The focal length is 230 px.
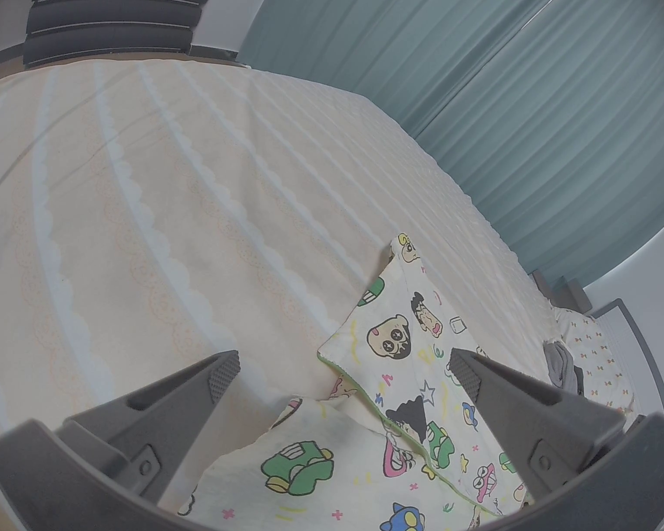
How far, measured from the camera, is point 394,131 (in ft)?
2.794

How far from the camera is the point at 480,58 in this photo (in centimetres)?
76.5

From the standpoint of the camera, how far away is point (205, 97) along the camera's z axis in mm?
265

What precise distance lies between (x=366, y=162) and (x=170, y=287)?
43.6cm

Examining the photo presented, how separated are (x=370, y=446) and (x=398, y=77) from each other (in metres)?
1.569

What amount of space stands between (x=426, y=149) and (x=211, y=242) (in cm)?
140.0

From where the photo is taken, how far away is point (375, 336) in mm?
195

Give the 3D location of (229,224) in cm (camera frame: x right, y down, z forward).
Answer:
(-9.2, -3.5, 19.1)

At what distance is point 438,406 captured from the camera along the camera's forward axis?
20.5cm

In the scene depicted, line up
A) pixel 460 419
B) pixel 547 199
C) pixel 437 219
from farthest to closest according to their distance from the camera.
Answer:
pixel 547 199 > pixel 437 219 > pixel 460 419

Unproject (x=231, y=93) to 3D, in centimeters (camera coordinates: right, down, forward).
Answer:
(-18.0, -29.2, 30.6)

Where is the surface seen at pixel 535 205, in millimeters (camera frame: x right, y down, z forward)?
(1272, -348, 1052)

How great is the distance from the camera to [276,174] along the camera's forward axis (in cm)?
26.5

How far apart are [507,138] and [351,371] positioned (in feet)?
4.873

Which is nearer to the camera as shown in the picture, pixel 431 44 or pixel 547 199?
pixel 431 44

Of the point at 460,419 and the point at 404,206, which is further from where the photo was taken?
the point at 404,206

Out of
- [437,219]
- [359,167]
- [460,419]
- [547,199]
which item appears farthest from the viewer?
[547,199]

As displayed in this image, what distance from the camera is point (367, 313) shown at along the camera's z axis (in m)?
0.211

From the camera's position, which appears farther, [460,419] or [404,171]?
[404,171]

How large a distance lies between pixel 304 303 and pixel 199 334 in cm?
8.7

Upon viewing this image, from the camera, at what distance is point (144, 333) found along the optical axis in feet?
0.376

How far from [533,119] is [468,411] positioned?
149.4 cm

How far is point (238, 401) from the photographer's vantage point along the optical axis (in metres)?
0.128
